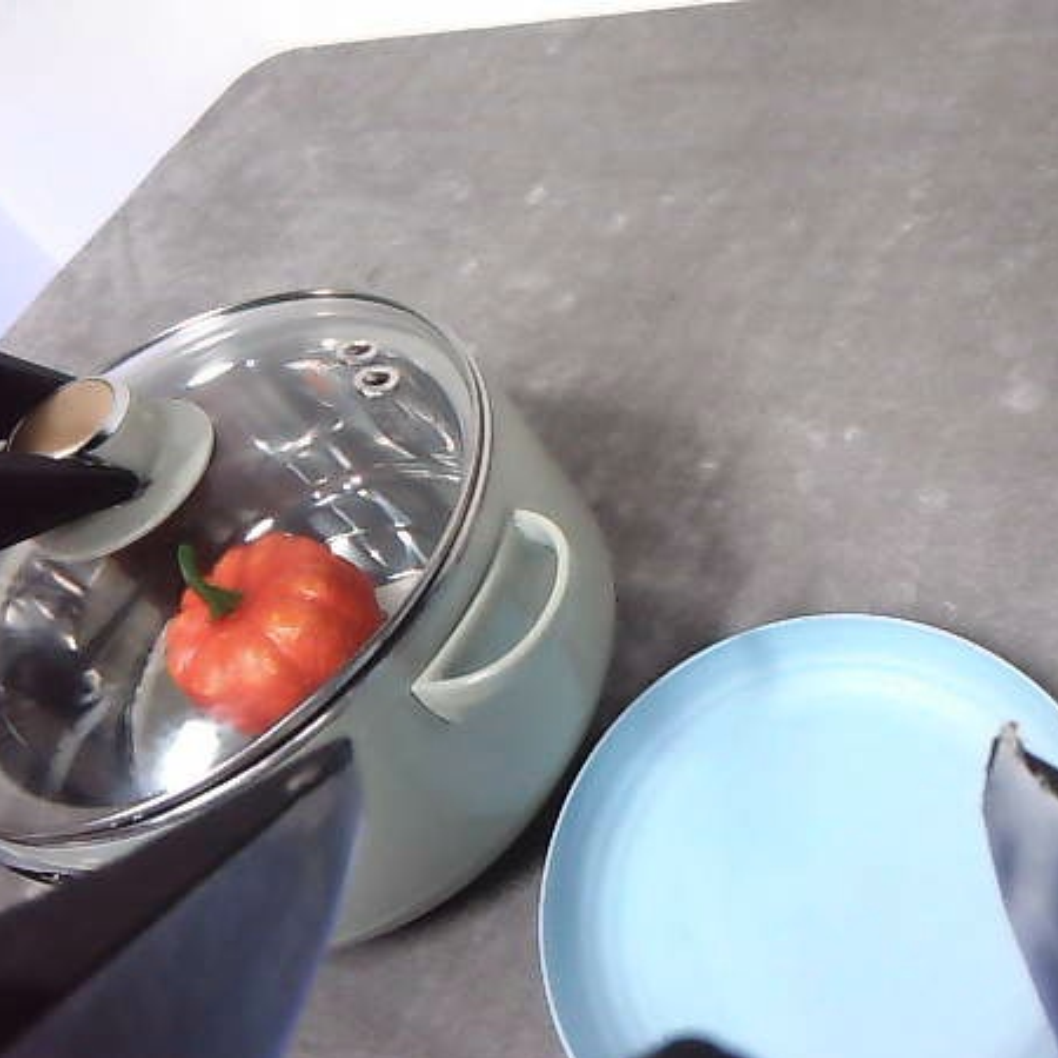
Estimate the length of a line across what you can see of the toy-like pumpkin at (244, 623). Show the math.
Actual size ≈ 7.1 cm
Edge pixels: (181, 687), (322, 545)
Size in pixels = √((322 − 181)² + (687 − 545)²) = 200 px
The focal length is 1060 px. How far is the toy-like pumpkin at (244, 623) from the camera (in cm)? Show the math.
Distance from the camera = focal length × actual size ÷ size in pixels = 1060 × 7.1 ÷ 200 = 37.6 cm
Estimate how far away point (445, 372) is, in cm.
40.0
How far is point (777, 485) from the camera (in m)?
0.488
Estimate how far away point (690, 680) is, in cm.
42.0
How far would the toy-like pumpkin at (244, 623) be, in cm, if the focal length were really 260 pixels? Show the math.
Distance from the camera = focal length × actual size ÷ size in pixels = 260 × 7.1 ÷ 200 = 9.2 cm
